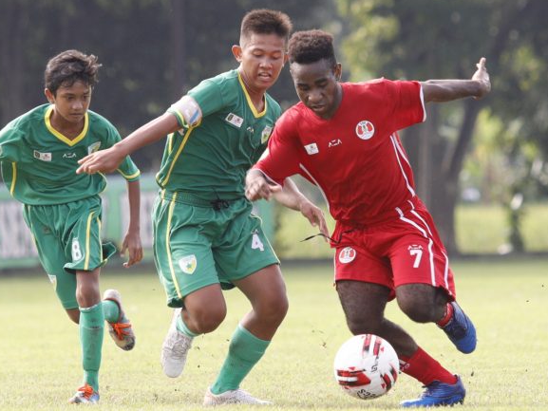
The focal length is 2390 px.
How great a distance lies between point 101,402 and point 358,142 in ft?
7.71

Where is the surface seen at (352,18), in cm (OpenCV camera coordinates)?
(221, -525, 6707)

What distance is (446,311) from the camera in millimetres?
13894

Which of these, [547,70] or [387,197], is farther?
[547,70]

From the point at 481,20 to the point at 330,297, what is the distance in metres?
19.5

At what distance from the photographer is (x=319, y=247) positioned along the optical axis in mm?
58472

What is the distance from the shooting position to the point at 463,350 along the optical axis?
14.5 meters

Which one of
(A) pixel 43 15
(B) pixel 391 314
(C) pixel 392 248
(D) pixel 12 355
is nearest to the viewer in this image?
(C) pixel 392 248

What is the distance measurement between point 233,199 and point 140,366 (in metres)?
4.11

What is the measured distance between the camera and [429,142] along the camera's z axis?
54669 millimetres

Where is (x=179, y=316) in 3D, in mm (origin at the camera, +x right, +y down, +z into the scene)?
(-610, 714, 15349)

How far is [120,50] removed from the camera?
52.5m

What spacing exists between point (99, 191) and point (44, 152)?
2.01ft

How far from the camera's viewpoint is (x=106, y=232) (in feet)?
145

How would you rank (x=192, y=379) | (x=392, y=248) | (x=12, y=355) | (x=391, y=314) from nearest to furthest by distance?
(x=392, y=248) < (x=192, y=379) < (x=12, y=355) < (x=391, y=314)

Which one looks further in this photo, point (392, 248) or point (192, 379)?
point (192, 379)

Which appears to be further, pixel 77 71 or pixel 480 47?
pixel 480 47

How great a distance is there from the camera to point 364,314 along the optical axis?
45.4 ft

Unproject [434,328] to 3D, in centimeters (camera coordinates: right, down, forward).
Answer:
(161, 124, 2404)

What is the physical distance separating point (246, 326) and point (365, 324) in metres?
1.03

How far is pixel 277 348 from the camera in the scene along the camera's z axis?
68.4ft

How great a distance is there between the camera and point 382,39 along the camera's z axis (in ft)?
183

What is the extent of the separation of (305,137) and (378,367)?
1463 mm
